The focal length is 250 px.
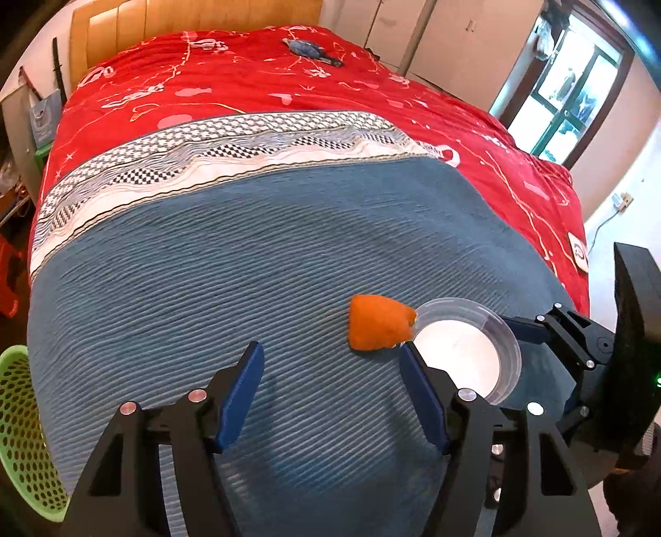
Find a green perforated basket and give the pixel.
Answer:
(21,434)

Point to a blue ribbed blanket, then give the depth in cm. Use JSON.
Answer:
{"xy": [207, 269], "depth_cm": 17.7}

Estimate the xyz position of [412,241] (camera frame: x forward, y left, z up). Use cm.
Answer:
(24.4, -8.3, 4.0)

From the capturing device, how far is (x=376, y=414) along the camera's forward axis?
146 mm

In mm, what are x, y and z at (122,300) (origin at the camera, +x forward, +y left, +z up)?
(143, 154, -15)

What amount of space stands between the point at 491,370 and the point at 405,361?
0.101m

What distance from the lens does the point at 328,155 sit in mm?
310

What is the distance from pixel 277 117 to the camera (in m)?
0.345

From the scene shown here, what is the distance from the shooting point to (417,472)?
125 millimetres

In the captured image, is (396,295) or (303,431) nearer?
(303,431)

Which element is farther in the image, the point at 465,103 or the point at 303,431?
the point at 465,103

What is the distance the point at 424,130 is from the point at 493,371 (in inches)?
21.97

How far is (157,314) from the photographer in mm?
147

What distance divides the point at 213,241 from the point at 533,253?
1.362 feet

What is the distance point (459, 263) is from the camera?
238 millimetres

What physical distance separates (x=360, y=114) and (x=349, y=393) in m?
0.494

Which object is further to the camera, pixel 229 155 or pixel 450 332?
pixel 229 155

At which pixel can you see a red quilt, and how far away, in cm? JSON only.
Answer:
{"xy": [248, 91], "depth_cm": 40.4}

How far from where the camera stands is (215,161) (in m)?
0.253

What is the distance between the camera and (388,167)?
331 millimetres
